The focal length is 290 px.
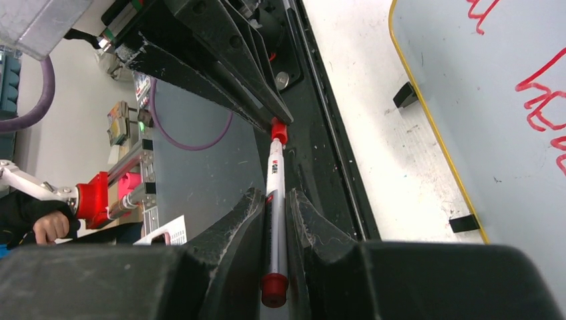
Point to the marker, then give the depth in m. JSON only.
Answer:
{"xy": [273, 167], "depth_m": 0.172}

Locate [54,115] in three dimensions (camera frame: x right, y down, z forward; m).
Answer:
(-1.726, -0.336, 2.180)

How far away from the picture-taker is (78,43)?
243.0 cm

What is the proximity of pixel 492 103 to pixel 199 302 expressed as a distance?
23.9 centimetres

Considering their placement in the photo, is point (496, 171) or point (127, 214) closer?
point (496, 171)

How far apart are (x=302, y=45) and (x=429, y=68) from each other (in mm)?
224

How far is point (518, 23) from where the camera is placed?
170 mm

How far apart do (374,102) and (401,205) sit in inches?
5.06

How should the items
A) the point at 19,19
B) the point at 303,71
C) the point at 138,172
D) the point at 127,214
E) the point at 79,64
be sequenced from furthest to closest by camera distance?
the point at 79,64 → the point at 127,214 → the point at 138,172 → the point at 303,71 → the point at 19,19

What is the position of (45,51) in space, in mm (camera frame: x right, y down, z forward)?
(-92, -42, 112)

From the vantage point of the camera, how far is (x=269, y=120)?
0.23m

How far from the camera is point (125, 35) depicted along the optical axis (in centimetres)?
15.0

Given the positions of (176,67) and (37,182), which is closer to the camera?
(176,67)

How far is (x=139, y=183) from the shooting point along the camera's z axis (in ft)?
2.62

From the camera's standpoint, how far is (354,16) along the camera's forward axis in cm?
39.2

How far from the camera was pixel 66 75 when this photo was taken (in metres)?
2.31

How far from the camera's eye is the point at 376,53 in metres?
0.36

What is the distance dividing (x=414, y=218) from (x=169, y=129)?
0.59 metres
